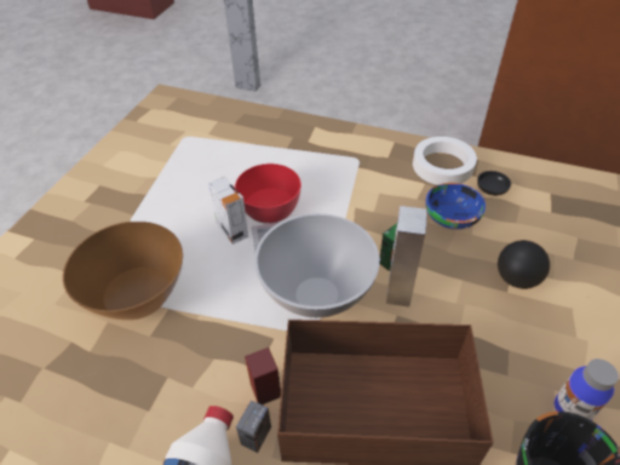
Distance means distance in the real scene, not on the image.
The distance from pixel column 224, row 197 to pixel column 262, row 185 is 5.4 inches.
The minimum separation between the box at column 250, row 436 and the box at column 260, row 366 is 0.6 inches.
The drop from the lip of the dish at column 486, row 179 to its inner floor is 0.4 inches.
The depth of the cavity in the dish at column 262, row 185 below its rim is 1.7 inches.
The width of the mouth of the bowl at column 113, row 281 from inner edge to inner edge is 5.8 inches.
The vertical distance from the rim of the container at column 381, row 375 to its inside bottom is 2.9 inches.
